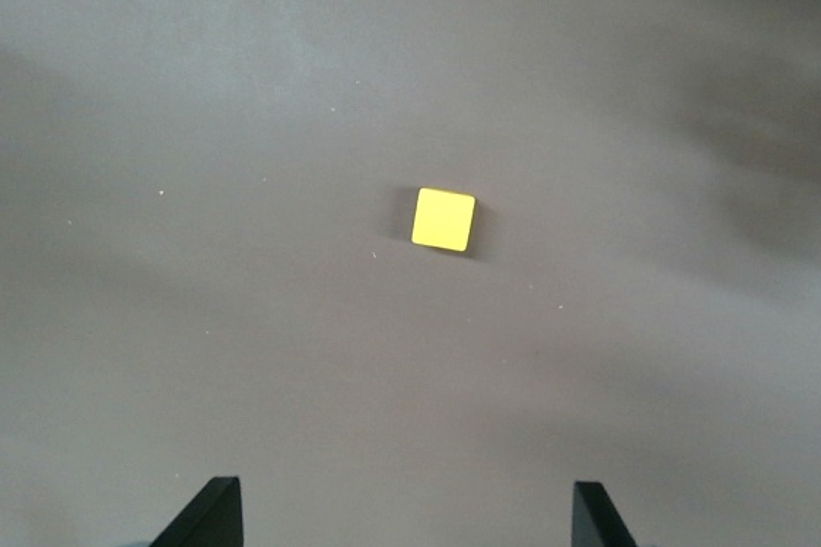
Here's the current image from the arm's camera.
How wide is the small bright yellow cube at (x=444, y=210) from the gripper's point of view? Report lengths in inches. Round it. Approximately 2 in.
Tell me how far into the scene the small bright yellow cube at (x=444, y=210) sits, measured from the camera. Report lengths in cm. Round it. I'd estimate 50 cm.
